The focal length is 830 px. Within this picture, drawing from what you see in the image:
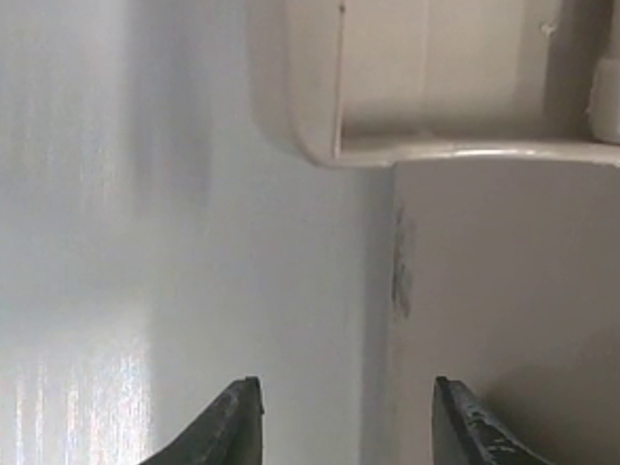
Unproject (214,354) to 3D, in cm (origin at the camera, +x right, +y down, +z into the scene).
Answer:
(-2.0, 2.6, 17.6)

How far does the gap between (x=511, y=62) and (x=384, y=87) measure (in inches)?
0.64

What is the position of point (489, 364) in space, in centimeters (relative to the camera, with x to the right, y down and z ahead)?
(3.1, 2.3, 14.0)

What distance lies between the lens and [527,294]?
0.415 ft

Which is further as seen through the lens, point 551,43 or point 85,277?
point 85,277

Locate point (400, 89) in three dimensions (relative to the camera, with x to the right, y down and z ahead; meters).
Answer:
(0.009, -0.014, 0.082)

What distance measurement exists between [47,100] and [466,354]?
88mm

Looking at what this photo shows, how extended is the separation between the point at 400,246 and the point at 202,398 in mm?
54

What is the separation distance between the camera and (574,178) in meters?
0.113

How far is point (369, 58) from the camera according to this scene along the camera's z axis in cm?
7.9

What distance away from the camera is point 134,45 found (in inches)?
6.23

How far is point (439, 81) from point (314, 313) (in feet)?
0.350

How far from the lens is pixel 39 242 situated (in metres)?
0.157

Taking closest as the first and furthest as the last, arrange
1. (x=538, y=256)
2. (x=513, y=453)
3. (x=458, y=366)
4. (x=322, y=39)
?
1. (x=322, y=39)
2. (x=513, y=453)
3. (x=538, y=256)
4. (x=458, y=366)

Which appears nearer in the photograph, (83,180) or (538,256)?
(538,256)

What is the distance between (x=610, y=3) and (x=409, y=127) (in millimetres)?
28

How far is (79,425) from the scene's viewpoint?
16.7 centimetres

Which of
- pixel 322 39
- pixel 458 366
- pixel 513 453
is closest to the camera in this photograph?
pixel 322 39

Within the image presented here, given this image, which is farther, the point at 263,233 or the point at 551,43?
the point at 263,233

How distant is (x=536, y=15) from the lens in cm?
8.8

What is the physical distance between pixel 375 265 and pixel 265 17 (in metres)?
0.119

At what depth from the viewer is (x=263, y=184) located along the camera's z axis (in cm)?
17.4

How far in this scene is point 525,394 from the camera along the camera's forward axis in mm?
129
